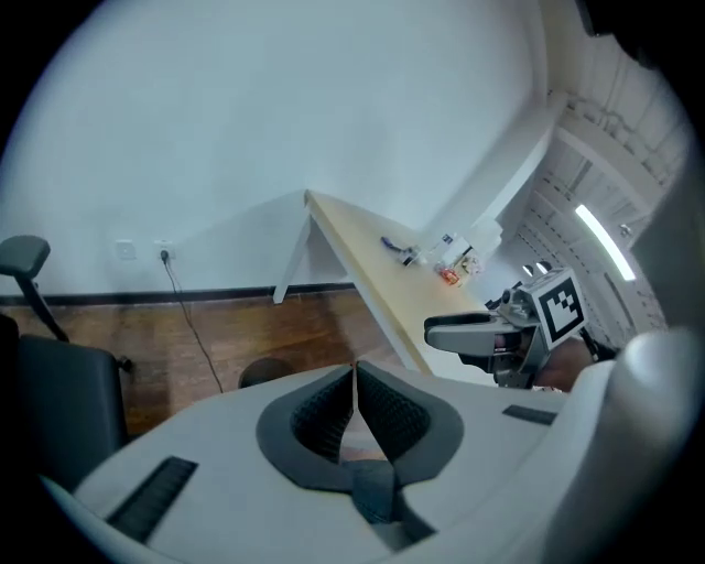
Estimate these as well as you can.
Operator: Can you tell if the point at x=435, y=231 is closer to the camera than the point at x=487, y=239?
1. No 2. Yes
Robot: 1.
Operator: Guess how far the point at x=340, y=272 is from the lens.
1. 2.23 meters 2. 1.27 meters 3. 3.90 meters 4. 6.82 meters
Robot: 2.
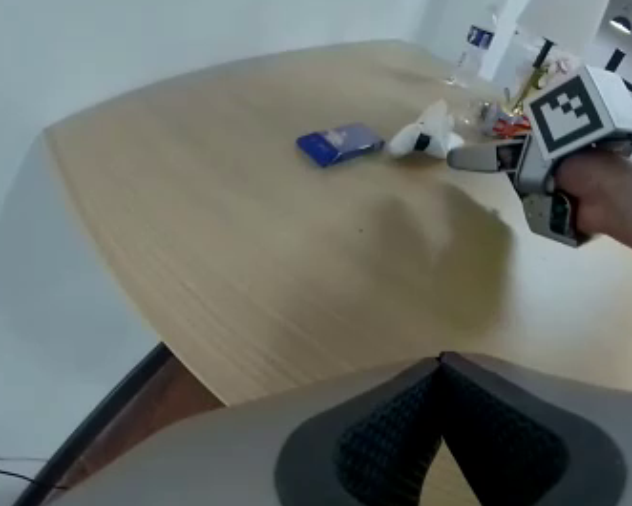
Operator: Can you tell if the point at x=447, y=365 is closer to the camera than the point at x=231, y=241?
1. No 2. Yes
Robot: 2.
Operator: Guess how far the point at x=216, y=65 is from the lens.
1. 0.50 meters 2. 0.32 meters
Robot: 1.
